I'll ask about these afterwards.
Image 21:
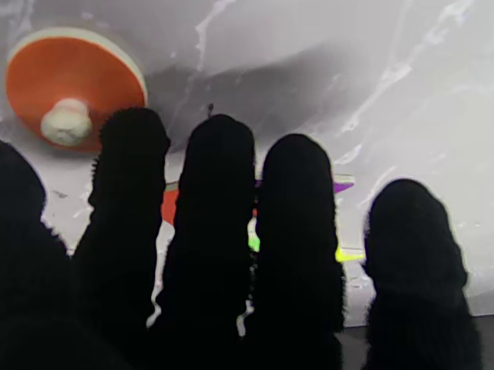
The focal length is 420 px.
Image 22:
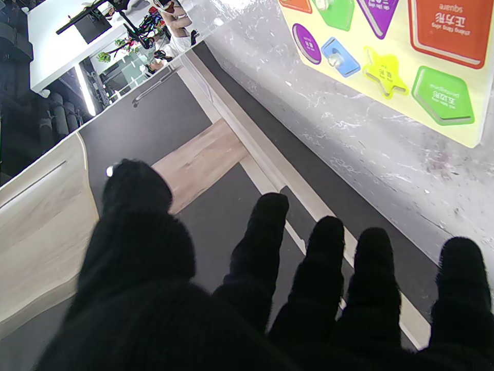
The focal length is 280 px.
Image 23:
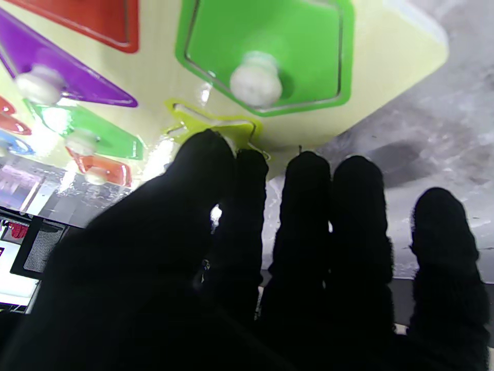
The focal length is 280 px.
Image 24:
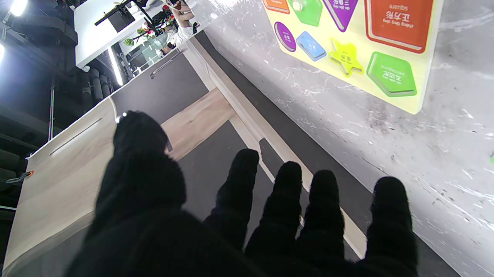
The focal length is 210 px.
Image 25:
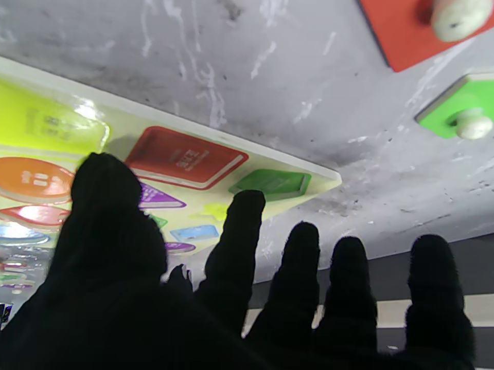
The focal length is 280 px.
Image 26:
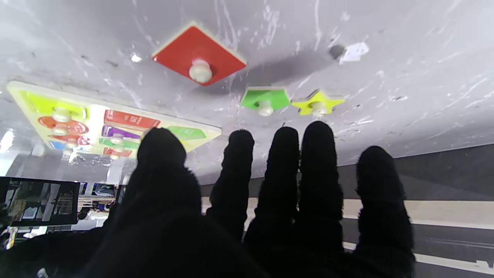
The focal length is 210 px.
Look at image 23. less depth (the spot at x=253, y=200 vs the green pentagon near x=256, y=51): green pentagon near x=256, y=51
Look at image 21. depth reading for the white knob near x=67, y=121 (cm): 10
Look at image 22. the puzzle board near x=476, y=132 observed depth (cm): 18
